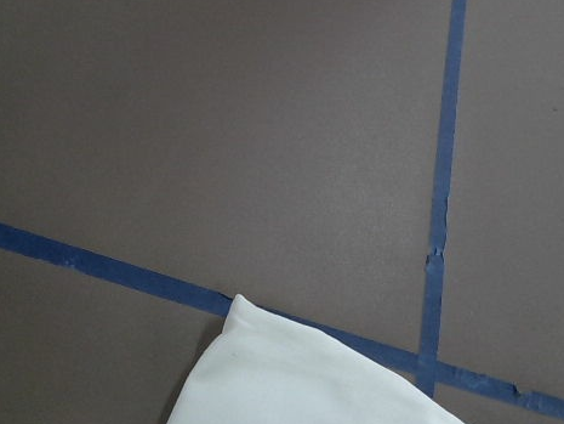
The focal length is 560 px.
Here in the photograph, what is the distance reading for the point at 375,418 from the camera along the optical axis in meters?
0.23

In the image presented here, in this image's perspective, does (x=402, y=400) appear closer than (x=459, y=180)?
Yes

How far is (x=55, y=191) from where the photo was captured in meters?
0.24

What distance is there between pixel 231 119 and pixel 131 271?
9.3 cm

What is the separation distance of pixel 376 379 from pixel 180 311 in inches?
3.43

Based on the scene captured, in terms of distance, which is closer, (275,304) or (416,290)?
(275,304)

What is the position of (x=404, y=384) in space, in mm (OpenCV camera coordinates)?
(51, 72, 235)

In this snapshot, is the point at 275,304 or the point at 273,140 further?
the point at 273,140

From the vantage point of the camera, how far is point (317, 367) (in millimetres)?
233

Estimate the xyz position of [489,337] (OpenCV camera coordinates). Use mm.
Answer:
(102, 62, 278)

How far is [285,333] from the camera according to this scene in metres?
0.24

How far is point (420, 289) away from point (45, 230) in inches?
6.88

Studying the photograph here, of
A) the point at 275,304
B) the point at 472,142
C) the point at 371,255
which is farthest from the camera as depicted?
the point at 472,142

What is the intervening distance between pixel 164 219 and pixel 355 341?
0.10 m

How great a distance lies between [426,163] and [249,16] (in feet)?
0.41

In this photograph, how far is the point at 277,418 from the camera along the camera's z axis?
0.23m

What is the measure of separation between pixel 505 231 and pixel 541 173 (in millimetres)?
54

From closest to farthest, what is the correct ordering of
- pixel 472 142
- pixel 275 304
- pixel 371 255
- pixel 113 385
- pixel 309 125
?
pixel 113 385, pixel 275 304, pixel 371 255, pixel 309 125, pixel 472 142

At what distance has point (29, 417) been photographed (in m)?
0.20

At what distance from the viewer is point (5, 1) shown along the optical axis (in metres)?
0.28

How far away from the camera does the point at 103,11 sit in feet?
0.95

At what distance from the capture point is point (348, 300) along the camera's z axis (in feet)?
0.86

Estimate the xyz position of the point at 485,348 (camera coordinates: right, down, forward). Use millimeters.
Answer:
(99, 66, 275)
